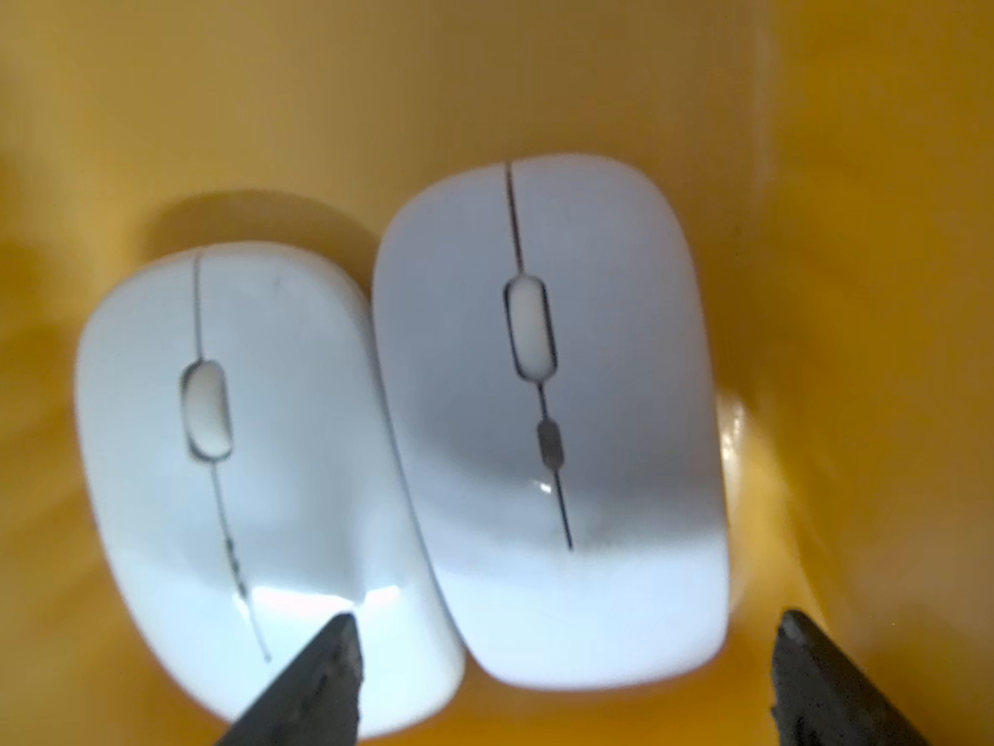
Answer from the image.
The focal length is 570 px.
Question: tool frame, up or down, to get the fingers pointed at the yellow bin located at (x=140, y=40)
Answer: up

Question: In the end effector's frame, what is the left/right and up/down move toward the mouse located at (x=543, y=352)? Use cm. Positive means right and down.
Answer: -0.5, -4.3

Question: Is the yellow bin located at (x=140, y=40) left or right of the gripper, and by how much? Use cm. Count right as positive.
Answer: -7.9

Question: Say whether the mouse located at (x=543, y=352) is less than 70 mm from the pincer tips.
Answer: Yes

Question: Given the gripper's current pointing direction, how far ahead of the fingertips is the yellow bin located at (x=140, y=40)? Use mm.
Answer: 50

